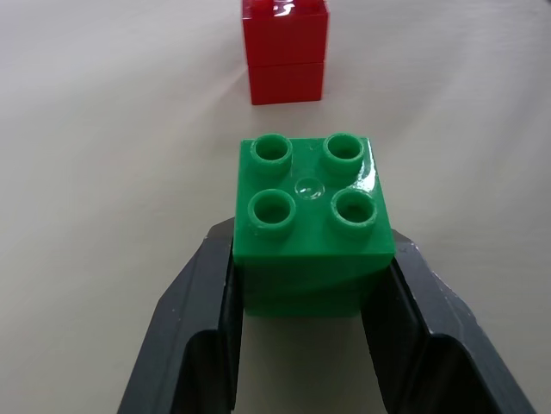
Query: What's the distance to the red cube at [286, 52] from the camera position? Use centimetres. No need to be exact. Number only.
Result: 13
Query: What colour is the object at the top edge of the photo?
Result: Bright red
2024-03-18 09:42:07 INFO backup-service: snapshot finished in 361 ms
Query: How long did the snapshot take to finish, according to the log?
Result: The snapshot took 361 ms to finish.
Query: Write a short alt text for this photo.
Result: A toy block sits between two dark gripper fingers, with another block further back on a pale surface.
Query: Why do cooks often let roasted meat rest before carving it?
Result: Resting helps the meat hold on to its juices when it is cut.
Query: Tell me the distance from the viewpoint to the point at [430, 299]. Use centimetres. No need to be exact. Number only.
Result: 6
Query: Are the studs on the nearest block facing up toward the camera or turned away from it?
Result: The studs are facing up toward the camera.
